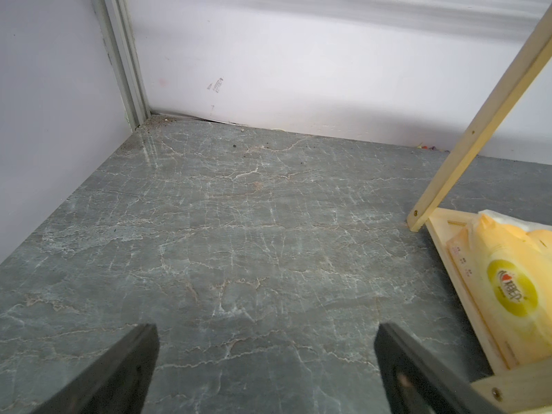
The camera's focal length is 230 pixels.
the spot at pixel 348,51 camera distance (m) ... 0.37
the spot at pixel 534,14 distance from viewpoint (m) ... 0.34
further back: the spot at pixel 253,225 or the spot at pixel 78,110 ... spot at pixel 78,110
